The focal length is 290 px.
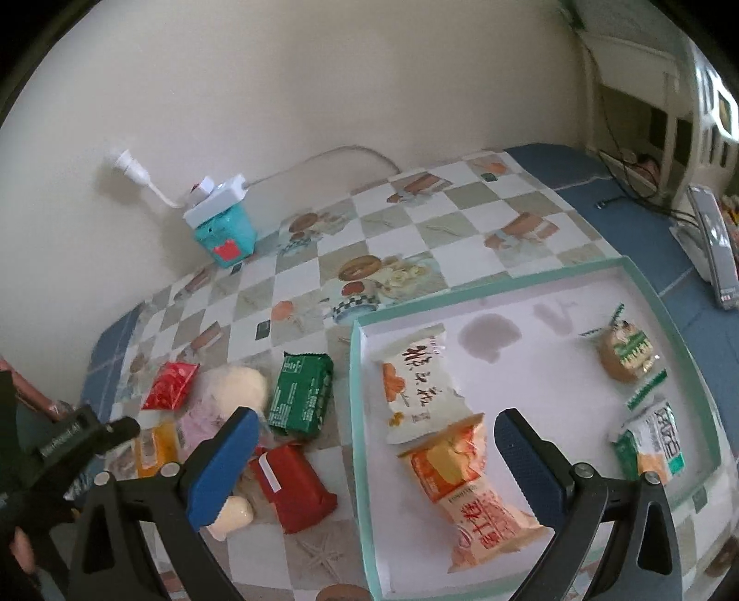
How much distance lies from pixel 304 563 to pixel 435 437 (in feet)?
0.49

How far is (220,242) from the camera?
0.39m

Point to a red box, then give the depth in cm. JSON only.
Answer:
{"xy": [296, 486], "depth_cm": 18.1}

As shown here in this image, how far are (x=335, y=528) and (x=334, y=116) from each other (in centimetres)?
51.2

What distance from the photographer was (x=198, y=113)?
0.912 ft

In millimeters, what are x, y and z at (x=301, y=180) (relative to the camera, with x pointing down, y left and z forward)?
(-245, 122, 424)

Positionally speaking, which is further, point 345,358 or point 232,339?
point 232,339

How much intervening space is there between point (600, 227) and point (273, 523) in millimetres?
484

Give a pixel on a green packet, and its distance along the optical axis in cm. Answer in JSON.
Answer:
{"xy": [300, 393], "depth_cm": 22.7}

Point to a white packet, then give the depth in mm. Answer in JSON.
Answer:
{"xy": [418, 384], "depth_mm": 207}

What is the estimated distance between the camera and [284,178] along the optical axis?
0.41m

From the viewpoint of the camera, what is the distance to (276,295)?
13.68 inches

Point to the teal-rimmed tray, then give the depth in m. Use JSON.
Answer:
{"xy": [356, 416], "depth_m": 0.200}

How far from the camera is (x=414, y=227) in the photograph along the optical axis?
34.9 centimetres

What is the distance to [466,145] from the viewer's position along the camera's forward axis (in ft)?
1.39

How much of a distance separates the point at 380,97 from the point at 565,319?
407 millimetres

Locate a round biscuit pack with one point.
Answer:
(624, 352)

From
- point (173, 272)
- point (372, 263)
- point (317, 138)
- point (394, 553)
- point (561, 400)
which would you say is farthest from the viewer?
point (173, 272)

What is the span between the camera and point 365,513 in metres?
0.16

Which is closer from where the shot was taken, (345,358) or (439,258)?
(345,358)

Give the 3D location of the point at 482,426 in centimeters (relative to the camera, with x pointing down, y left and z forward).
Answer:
(6.5, -6.9, 16.5)

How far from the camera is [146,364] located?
36.2cm

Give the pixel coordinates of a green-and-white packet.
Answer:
[656,439]
